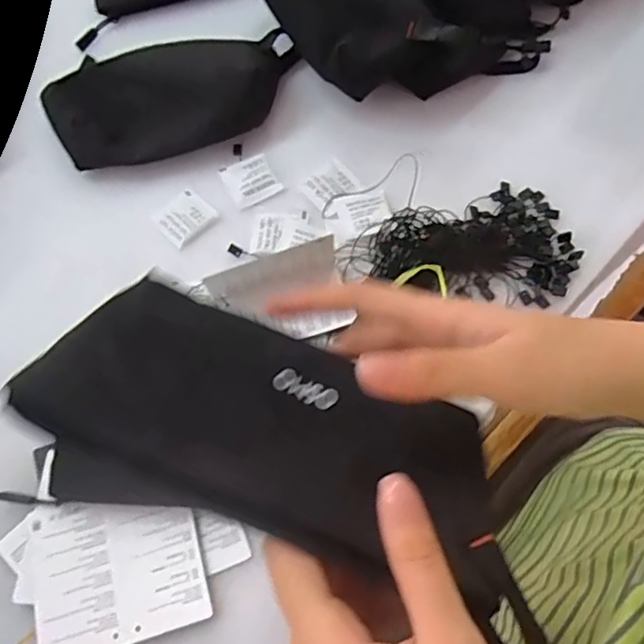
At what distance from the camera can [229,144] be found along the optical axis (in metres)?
0.476

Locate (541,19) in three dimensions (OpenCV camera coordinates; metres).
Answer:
(0.188, -0.259, 0.508)

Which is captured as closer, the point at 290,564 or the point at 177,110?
the point at 290,564

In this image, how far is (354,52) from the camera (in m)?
0.445

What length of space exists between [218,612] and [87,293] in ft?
0.785

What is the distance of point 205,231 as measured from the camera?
1.471 ft

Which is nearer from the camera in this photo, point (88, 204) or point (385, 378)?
point (385, 378)

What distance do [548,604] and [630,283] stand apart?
0.749 feet

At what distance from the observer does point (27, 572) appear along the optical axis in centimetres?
35.6

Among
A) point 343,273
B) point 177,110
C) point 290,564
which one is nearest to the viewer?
point 290,564

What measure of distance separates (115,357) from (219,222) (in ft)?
0.786

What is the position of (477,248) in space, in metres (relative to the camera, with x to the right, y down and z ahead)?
(0.110, -0.053, 0.422)

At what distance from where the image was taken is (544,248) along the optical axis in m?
0.423

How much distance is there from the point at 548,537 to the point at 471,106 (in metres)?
0.332

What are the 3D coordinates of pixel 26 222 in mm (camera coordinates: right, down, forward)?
(-229, -77, 460)

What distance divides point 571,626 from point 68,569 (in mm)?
280

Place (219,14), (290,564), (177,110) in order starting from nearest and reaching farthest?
1. (290,564)
2. (177,110)
3. (219,14)

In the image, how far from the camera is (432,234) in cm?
42.1

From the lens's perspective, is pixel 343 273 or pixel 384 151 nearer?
pixel 343 273

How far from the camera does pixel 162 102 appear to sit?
473mm

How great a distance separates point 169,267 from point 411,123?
0.227 m

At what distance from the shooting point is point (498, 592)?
216 mm

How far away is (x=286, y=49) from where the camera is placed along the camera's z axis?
49.8 centimetres
